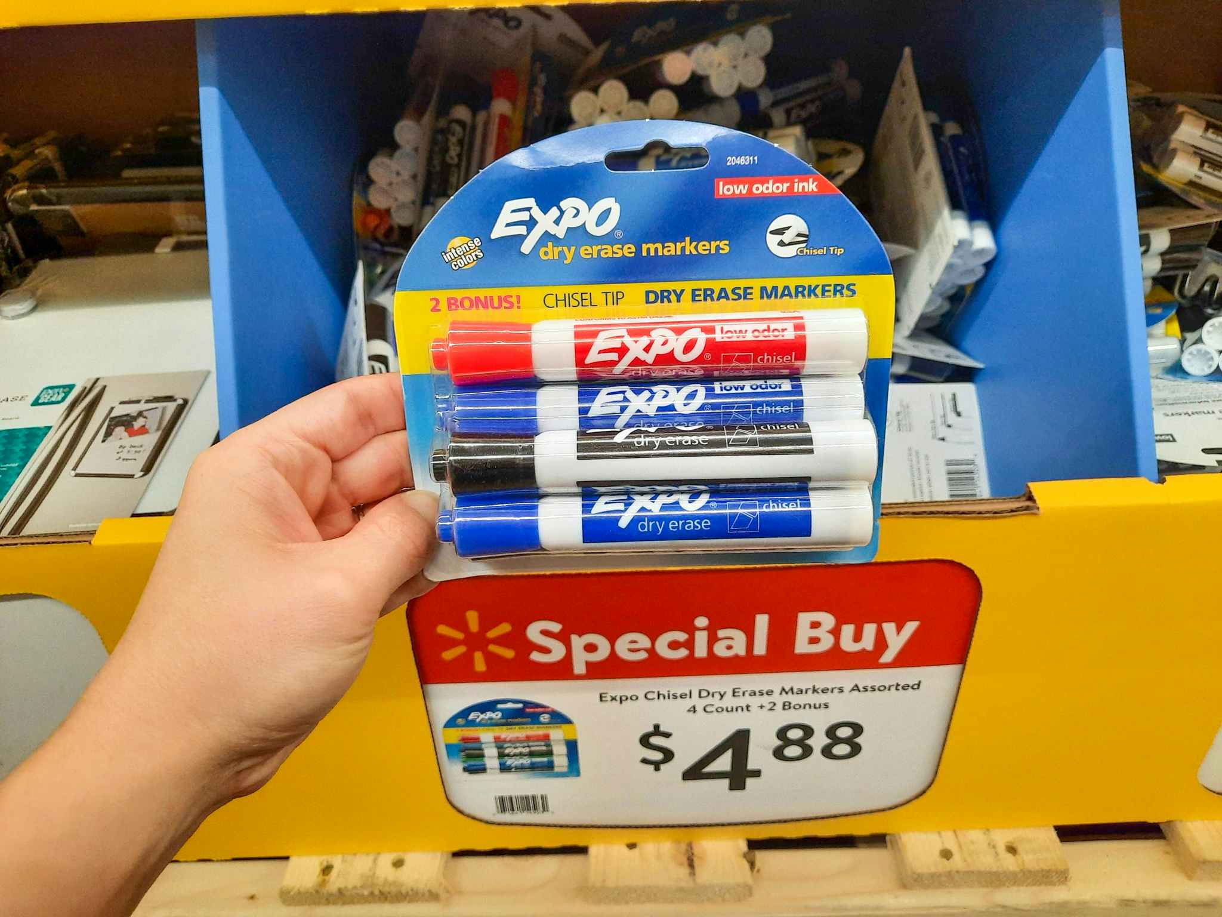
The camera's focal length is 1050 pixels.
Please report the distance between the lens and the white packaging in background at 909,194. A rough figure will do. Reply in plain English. Around 46 centimeters.
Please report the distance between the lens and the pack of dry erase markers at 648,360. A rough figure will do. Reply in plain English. Around 30 centimeters.
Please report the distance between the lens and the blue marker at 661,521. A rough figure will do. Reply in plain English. Around 29 centimeters.
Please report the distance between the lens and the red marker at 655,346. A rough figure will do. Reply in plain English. Around 29 centimeters.
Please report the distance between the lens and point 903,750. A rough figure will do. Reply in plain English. Around 39 centimeters.
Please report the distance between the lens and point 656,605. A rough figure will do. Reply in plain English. Around 34 centimeters.
